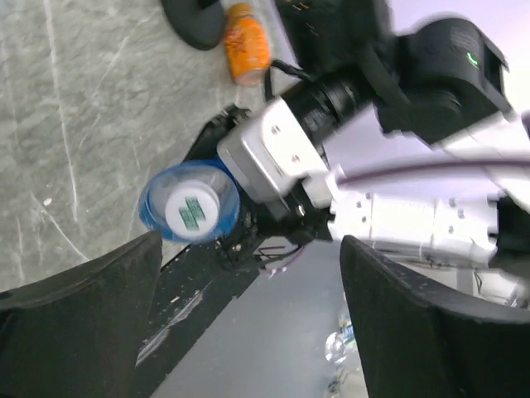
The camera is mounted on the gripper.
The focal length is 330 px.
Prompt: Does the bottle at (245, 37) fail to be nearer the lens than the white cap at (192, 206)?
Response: yes

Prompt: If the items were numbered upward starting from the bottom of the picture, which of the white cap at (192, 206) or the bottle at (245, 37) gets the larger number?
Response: the bottle

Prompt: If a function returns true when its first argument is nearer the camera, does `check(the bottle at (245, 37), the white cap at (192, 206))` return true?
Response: no

